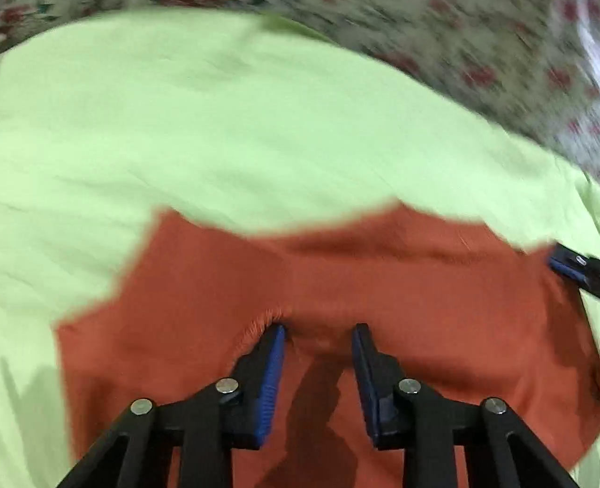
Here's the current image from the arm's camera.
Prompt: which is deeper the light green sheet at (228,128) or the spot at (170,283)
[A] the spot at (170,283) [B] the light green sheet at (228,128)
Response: B

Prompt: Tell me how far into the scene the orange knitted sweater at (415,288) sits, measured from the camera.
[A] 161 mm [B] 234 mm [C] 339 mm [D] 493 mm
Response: A

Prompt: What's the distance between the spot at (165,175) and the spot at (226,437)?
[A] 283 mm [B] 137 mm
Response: B

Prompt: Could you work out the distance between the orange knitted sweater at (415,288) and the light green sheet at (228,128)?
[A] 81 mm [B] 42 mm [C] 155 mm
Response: C

